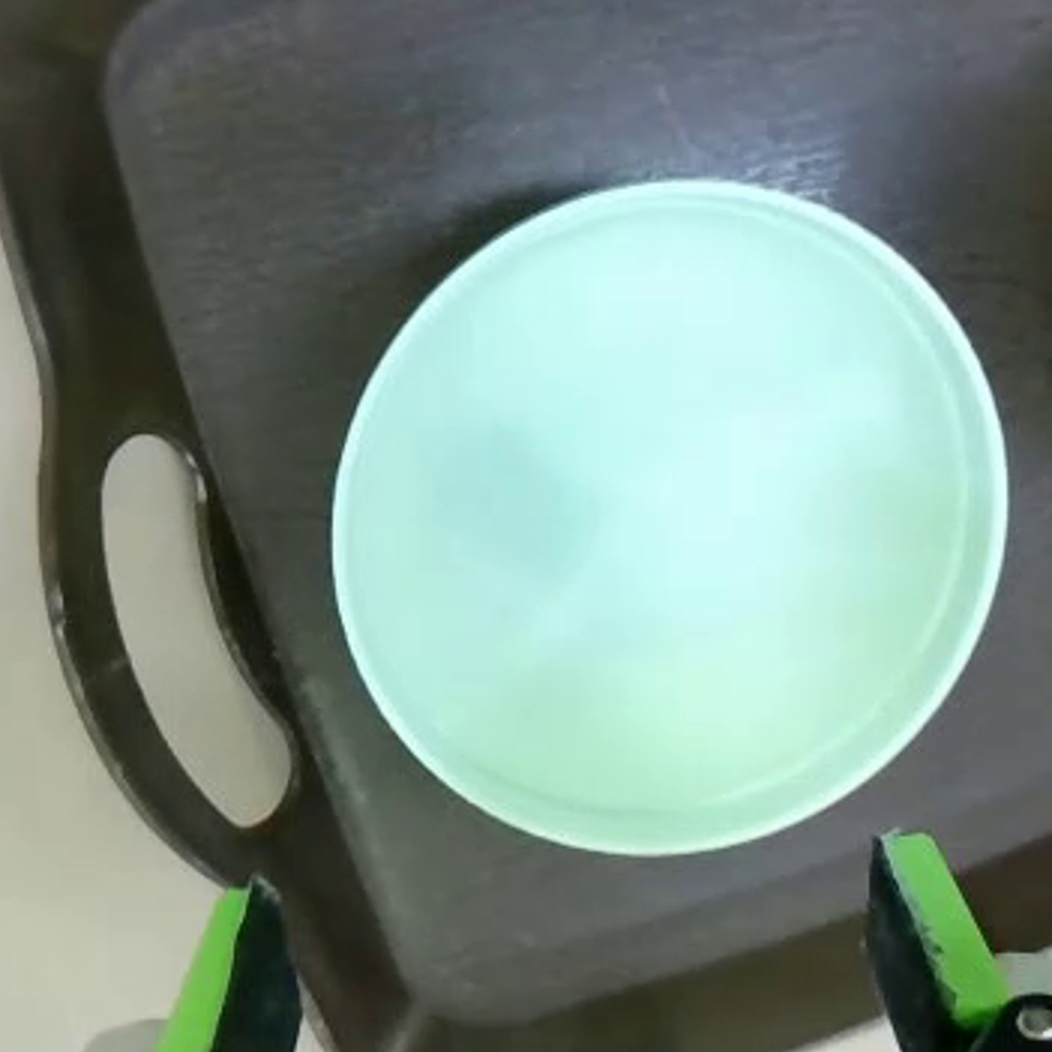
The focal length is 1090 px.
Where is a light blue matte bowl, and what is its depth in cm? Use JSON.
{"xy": [669, 496], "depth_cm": 21.5}
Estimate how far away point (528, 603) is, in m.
0.213
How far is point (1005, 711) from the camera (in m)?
0.265
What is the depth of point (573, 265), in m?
0.197
